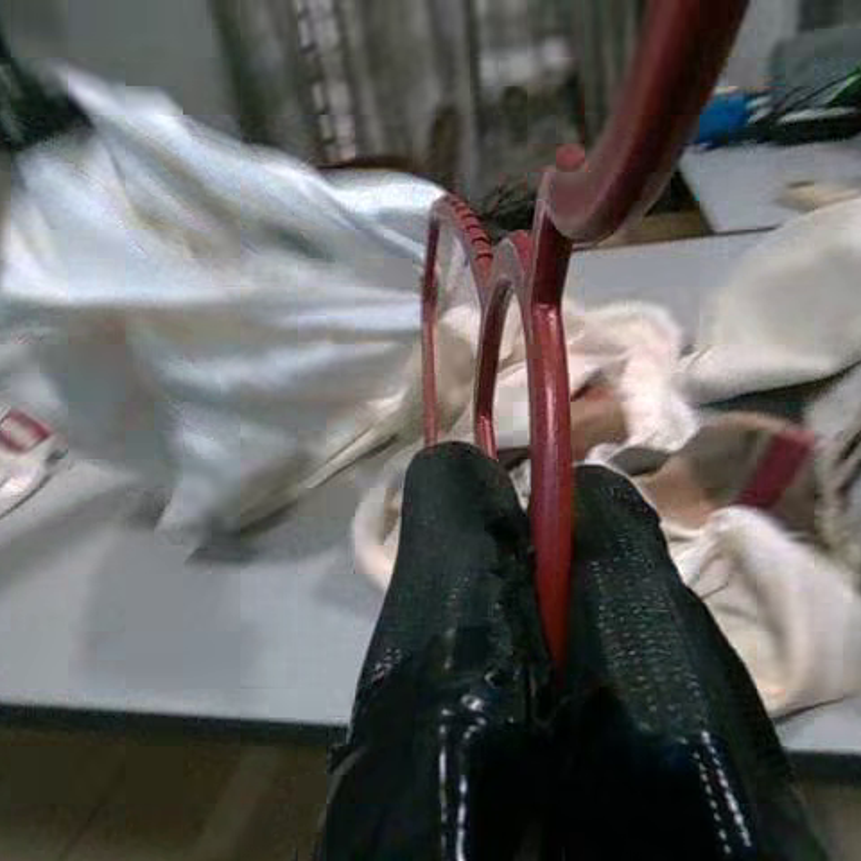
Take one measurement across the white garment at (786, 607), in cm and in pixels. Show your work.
Actual size ~ 7.9 cm
Opposite edges: (722, 508), (844, 696)
Apparent size = sqrt((844 - 722)**2 + (696 - 508)**2) = 224 px
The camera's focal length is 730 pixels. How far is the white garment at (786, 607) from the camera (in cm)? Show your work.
Depth = focal length * actual size / apparent size = 730 * 7.9 / 224 = 25.7 cm
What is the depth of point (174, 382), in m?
0.323
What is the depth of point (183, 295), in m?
0.292
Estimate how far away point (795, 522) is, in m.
0.301
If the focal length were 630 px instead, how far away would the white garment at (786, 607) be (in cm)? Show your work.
Depth = focal length * actual size / apparent size = 630 * 7.9 / 224 = 22.2 cm
